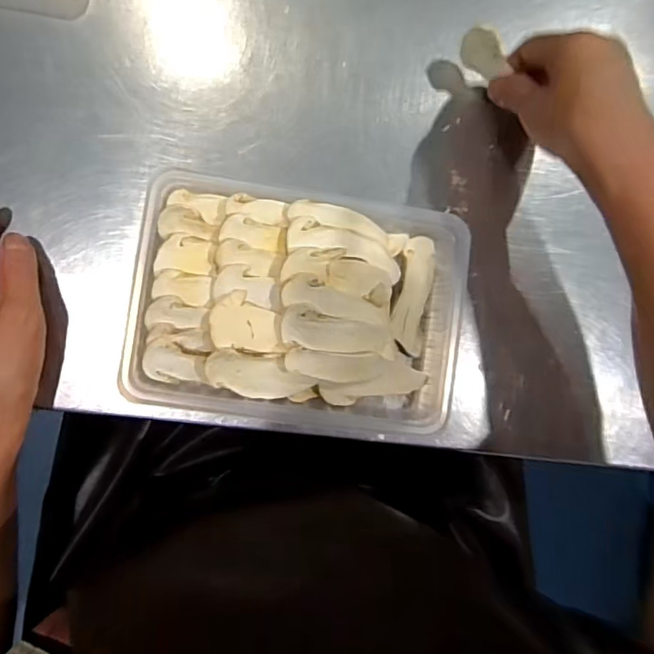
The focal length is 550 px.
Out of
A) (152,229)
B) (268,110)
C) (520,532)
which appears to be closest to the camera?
(152,229)

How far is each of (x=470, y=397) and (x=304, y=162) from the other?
7.78 inches

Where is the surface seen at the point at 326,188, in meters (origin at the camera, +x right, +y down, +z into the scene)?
(-0.001, -0.097, 0.373)

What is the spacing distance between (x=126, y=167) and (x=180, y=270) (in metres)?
0.09

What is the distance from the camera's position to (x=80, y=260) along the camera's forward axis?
346 mm

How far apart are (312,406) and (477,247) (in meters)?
0.16

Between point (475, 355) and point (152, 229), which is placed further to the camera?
point (475, 355)

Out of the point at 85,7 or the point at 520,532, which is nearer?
the point at 85,7

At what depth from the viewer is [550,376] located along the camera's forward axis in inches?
16.03

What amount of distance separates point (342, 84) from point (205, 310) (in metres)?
0.19

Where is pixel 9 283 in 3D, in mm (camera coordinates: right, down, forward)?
(-179, -25, 297)

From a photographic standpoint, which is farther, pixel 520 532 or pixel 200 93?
pixel 520 532

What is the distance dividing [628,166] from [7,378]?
354 mm

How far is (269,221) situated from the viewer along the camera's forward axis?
34.0 cm

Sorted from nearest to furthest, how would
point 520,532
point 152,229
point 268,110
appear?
point 152,229, point 268,110, point 520,532

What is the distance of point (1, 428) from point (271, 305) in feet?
0.54

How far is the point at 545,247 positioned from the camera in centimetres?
40.6

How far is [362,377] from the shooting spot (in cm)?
35.3

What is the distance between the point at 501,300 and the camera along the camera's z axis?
0.40m

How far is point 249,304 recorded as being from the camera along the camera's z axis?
33.6 centimetres

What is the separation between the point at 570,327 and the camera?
1.345 feet

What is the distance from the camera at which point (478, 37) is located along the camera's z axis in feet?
1.20

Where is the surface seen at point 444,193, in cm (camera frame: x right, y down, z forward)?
(8.3, -9.6, 38.9)
